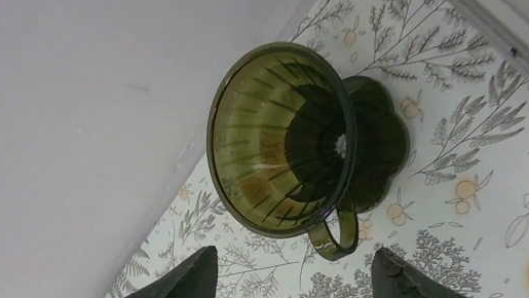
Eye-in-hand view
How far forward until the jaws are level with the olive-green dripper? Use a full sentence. Along the gripper's pointing direction, the olive-green dripper lies ahead of the fingertips by 12.8 cm.
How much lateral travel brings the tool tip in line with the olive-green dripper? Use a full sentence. The left/right gap between the gripper fingers and the olive-green dripper measures 0.9 cm to the right.
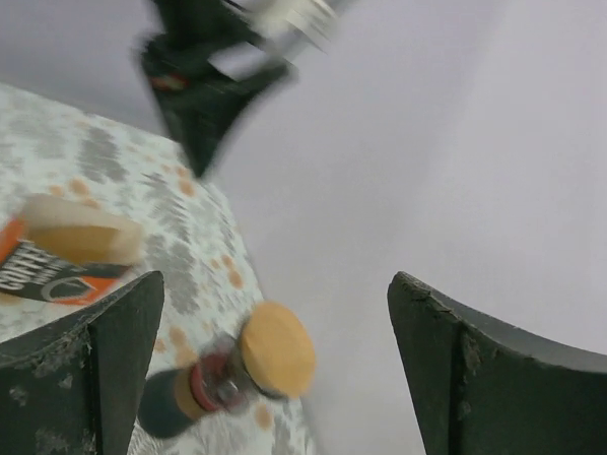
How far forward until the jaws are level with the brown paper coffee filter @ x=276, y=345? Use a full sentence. Along the gripper's pointing direction, the brown paper coffee filter @ x=276, y=345 lies ahead of the fingertips by 10.2 cm.
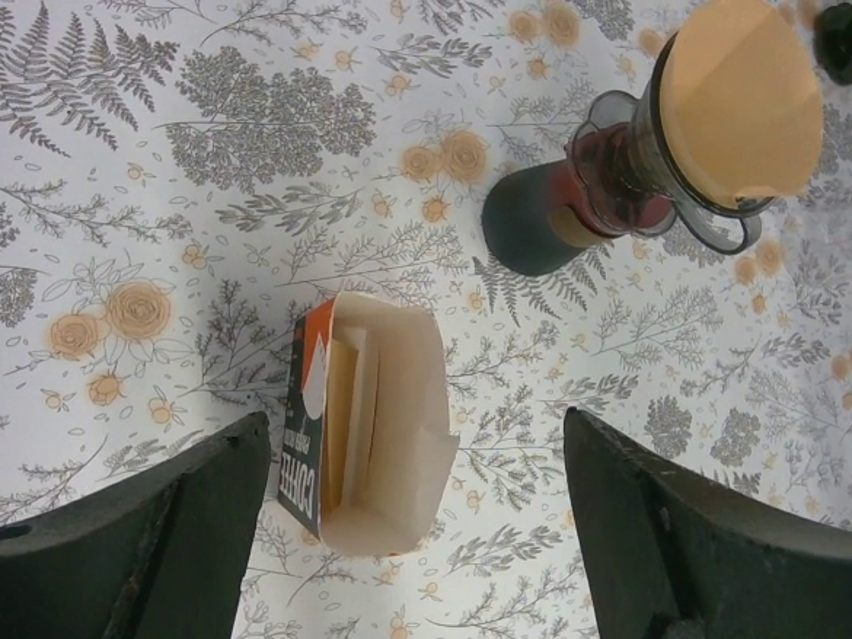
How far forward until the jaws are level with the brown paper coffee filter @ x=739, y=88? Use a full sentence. Along the gripper's pointing direction, the brown paper coffee filter @ x=739, y=88 lies ahead of the fingertips by 20.4 cm.
